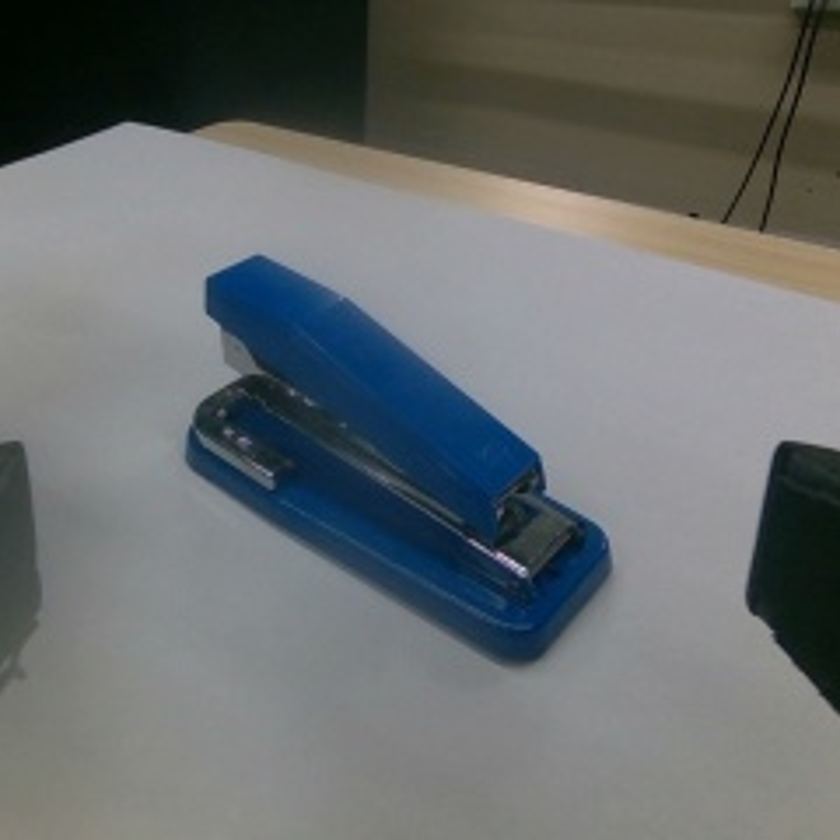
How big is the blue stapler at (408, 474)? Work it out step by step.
True span ≈ 13.0 cm
Edges: (226, 356), (593, 594)
Span in the image = √((593 − 226)² + (594 − 356)²) = 437 px
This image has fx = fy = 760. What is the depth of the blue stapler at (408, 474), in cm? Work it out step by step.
Depth = focal length × true span ÷ span in the image = 760 × 13.0 ÷ 437 = 22.6 cm
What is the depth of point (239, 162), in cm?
48.1
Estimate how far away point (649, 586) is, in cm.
20.3
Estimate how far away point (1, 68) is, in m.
0.80
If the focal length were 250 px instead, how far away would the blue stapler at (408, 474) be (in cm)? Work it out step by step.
Depth = focal length × true span ÷ span in the image = 250 × 13.0 ÷ 437 = 7.4 cm
